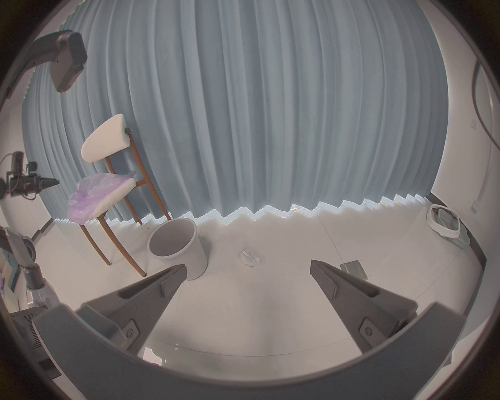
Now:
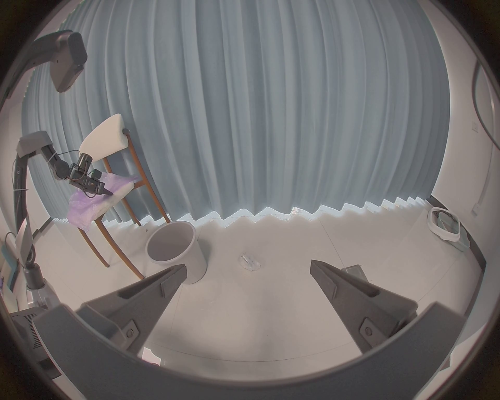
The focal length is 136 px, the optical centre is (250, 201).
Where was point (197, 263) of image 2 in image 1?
[198, 259]
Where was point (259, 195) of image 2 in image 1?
[259, 193]
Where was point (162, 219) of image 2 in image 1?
[164, 217]
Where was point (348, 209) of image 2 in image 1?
[347, 206]
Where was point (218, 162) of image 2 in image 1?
[218, 161]
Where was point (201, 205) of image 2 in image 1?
[202, 203]
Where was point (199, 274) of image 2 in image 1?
[200, 271]
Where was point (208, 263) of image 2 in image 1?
[209, 259]
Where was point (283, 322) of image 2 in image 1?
[283, 317]
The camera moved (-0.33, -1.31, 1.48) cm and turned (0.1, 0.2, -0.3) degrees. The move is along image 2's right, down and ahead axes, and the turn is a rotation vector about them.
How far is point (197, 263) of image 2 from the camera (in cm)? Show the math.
Same point in image 1: (198, 259)
Lens distortion: too large to triangulate
Depth by eye ≈ 53.1 cm
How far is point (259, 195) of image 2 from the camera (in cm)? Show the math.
Same point in image 1: (259, 193)
Lens distortion: small
Without the rotation = (259, 193) rotated by (-0.1, -0.2, 0.3) degrees = (259, 193)
Parallax in y = 193 - 195 = -2 px, too small to triangulate
Depth by eye ≈ 86.8 cm
